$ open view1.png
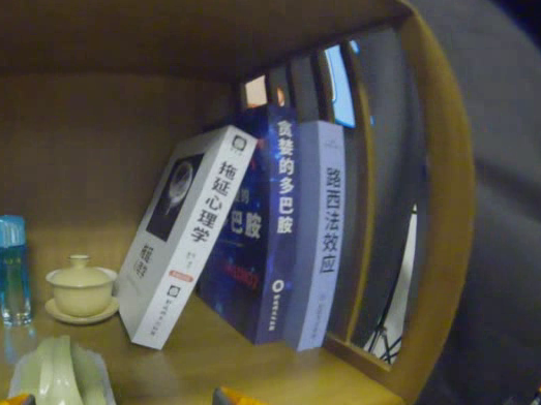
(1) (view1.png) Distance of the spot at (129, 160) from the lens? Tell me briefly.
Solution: About 17.0 in.
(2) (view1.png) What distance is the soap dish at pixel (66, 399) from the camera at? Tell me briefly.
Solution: Close to 5.0 in.
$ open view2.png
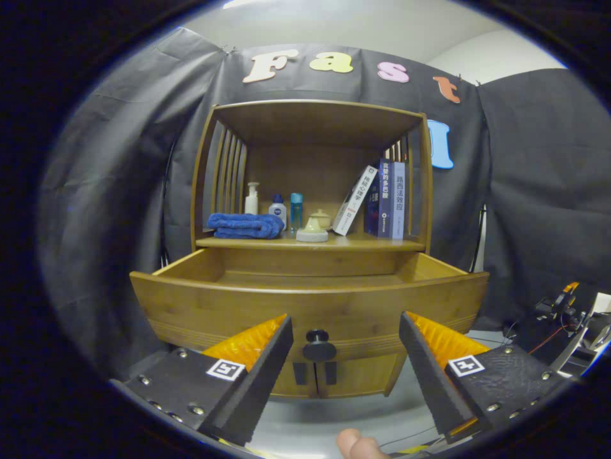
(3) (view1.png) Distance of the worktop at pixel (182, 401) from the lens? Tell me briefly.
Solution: Estimated at 8.0 in.
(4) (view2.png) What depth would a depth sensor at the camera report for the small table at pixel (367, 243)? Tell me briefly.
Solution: 18.4 in.
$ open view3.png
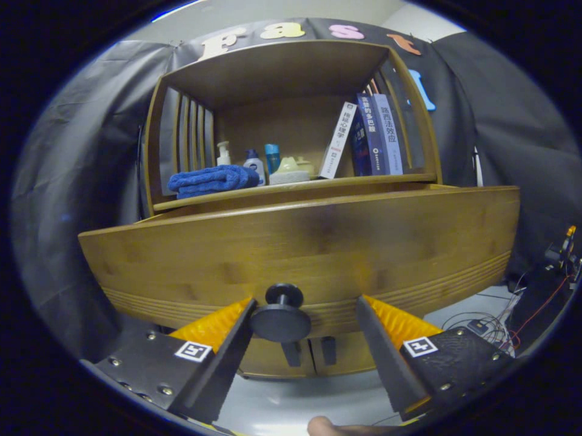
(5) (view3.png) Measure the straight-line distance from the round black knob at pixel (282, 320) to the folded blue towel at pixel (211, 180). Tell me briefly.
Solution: 13.1 in
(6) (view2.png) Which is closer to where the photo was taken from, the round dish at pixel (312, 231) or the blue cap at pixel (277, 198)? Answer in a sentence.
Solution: The round dish is nearer.
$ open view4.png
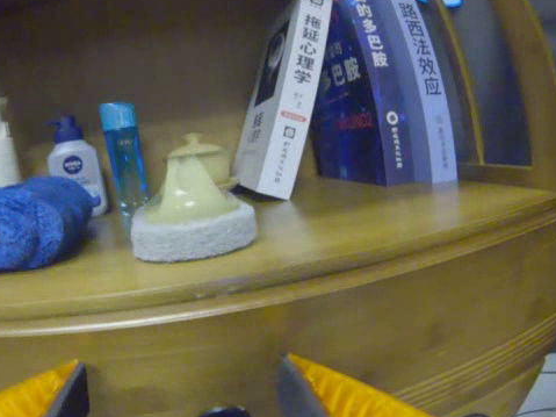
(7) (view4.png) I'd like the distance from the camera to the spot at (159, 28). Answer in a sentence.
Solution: I'd estimate 18.2 in.
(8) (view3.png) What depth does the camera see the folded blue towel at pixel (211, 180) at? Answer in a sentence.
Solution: The folded blue towel at pixel (211, 180) sits about 14.2 in away.
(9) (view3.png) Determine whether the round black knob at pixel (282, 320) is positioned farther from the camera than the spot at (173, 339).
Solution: Yes.
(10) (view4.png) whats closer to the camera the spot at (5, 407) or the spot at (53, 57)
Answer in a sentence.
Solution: The spot at (5, 407) sits closer.
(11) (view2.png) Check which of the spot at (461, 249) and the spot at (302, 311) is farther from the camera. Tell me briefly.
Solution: Probably the spot at (461, 249).
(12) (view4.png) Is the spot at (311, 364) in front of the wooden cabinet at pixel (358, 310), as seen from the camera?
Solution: Yes.
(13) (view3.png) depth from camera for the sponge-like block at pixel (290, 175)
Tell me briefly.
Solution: Estimated at 13.1 in.
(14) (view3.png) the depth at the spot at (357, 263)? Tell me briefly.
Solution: Depth: 5.2 in.
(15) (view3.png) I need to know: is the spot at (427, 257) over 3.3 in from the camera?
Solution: Yes.
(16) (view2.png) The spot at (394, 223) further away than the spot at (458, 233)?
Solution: No.
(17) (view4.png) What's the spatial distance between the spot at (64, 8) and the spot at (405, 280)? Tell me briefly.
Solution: Roughly 22.4 in.
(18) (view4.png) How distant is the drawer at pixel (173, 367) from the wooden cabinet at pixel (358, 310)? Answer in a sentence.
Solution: I'd say 3.5 in.
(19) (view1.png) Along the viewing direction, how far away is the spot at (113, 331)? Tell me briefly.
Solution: Somewhere near 11.9 in.
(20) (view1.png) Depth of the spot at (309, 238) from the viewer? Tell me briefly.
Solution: Maybe 12.6 in.
